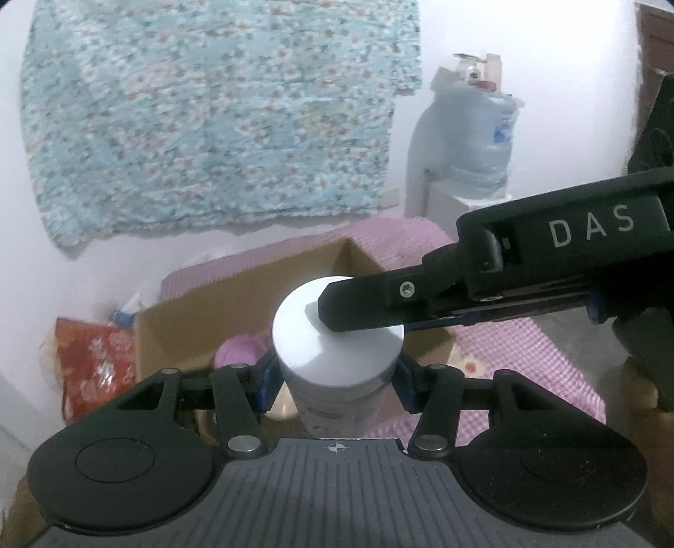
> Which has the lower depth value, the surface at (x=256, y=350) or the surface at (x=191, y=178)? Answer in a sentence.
Comparing how far the surface at (x=256, y=350) and the surface at (x=191, y=178) are from the camera, the nearer is the surface at (x=256, y=350).
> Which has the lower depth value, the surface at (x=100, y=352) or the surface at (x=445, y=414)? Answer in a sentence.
Comparing how far the surface at (x=100, y=352) and the surface at (x=445, y=414) are from the camera, the nearer is the surface at (x=445, y=414).
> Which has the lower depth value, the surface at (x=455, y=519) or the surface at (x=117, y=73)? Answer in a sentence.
Comparing how far the surface at (x=455, y=519) and the surface at (x=117, y=73) are from the camera, the nearer is the surface at (x=455, y=519).
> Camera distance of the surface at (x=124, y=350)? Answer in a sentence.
The estimated depth of the surface at (x=124, y=350) from the camera is 27 inches.
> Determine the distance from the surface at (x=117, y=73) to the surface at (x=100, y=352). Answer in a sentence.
The Euclidean distance from the surface at (x=117, y=73) to the surface at (x=100, y=352) measures 29 inches.
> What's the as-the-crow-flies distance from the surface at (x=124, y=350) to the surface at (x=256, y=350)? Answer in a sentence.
Going straight from the surface at (x=124, y=350) to the surface at (x=256, y=350) covers 22 inches.
